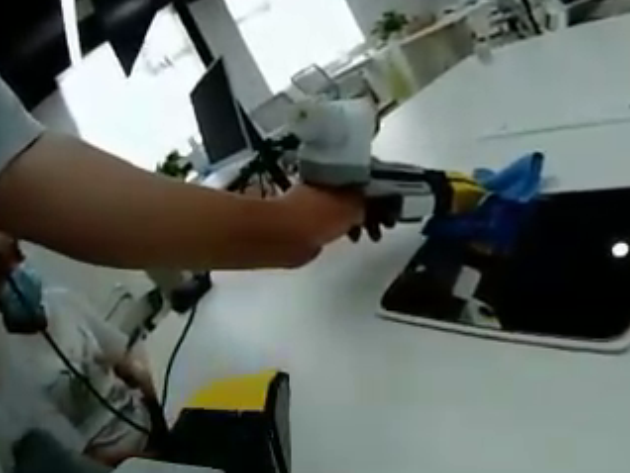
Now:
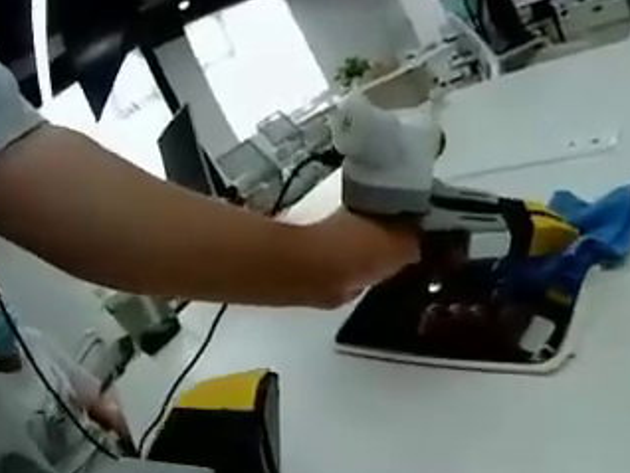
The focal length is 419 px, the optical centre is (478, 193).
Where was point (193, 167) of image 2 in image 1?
[227, 121]
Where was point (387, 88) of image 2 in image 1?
[425, 42]
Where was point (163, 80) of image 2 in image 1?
[196, 34]
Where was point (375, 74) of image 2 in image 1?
[413, 28]
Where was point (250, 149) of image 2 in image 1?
[284, 102]
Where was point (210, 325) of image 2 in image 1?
[241, 283]
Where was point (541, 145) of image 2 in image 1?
[593, 106]
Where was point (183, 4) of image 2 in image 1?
out of view
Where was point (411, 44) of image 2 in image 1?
out of view
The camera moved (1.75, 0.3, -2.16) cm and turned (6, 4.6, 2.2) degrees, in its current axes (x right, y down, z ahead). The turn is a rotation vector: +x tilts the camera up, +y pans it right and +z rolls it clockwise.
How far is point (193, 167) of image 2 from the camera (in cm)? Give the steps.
Same point in image 1: (227, 121)
Lens distortion: too large to triangulate
Estimated depth: about 82.0 cm
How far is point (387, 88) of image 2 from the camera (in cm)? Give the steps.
Same point in image 1: (425, 42)
Lens distortion: too large to triangulate
Estimated depth: about 427.9 cm
